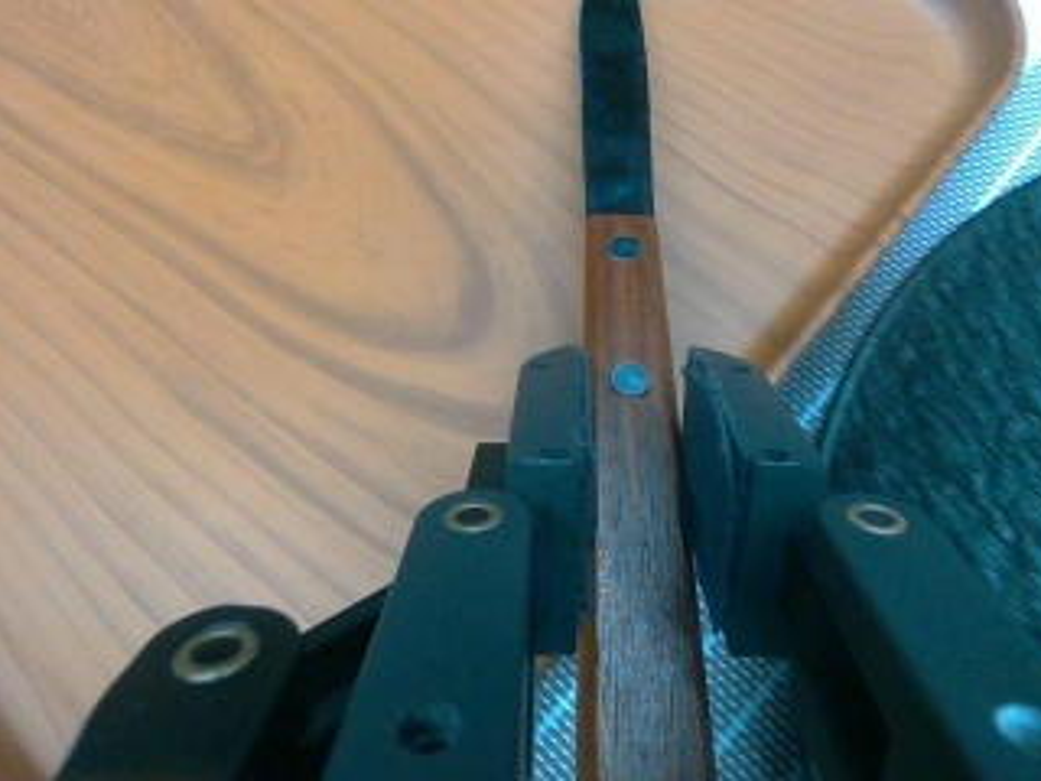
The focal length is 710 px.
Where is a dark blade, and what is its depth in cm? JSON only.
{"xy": [616, 99], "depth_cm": 15.6}
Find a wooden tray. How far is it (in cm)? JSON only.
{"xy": [213, 294], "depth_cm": 15.4}
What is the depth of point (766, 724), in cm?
12.0
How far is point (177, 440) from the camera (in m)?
0.14
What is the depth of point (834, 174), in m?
0.16
